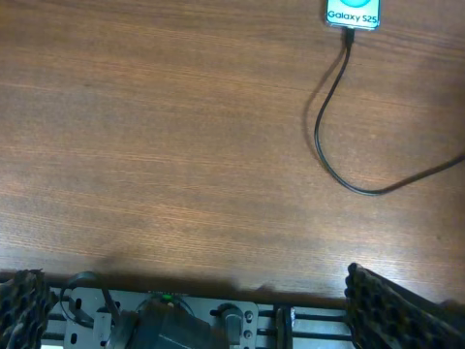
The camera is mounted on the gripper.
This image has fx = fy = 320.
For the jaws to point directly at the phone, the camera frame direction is up.
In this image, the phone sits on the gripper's right.
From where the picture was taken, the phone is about 39.9cm away.
